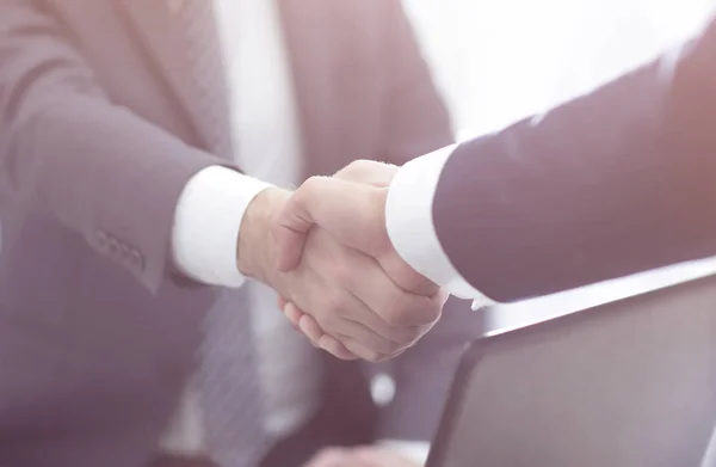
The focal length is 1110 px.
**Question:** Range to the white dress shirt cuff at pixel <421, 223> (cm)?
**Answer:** About 66 cm

